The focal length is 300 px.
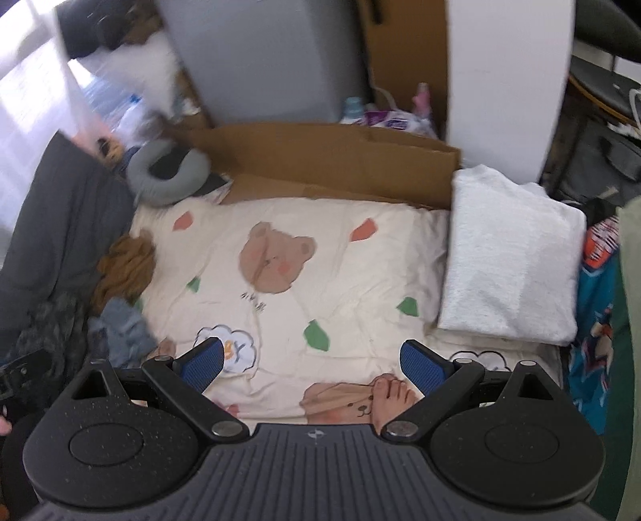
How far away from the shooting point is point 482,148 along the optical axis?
1.826 ft

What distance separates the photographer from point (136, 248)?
32.54 inches

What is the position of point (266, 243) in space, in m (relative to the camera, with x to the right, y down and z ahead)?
(-0.144, -0.075, 0.807)

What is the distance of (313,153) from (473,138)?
17.36 inches

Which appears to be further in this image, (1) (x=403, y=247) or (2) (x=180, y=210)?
(2) (x=180, y=210)

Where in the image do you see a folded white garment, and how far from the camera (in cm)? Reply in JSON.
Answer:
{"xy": [513, 257], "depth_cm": 48.9}

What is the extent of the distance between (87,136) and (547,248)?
53.87 inches

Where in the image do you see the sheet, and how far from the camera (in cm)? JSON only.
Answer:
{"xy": [341, 281], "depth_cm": 70.7}

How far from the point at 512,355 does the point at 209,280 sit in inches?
30.19

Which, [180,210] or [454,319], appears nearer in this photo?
[454,319]

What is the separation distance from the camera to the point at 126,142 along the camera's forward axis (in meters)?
0.869

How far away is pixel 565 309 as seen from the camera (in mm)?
422

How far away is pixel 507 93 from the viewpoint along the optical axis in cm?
41.9

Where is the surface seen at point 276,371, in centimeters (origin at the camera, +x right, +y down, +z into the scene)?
(-9.3, 21.6, 61.8)

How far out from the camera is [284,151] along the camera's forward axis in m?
0.849

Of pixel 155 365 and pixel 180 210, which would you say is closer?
pixel 155 365

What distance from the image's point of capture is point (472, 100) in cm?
47.2

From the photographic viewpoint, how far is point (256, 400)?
0.587 metres

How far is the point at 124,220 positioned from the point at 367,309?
0.844 metres
